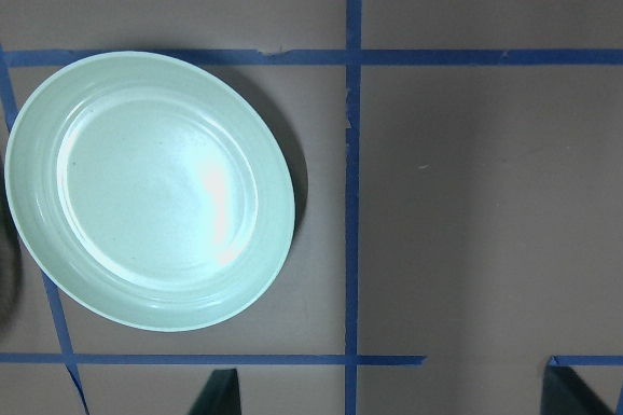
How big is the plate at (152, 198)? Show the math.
Actual span ≈ 19.5 cm
Edge pixels: (42, 84), (256, 298)
Span in pixels = sqrt((256 - 42)^2 + (298 - 84)^2) = 303 px
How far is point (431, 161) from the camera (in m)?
0.36
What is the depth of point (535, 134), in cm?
35.0
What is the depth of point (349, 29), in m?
0.33
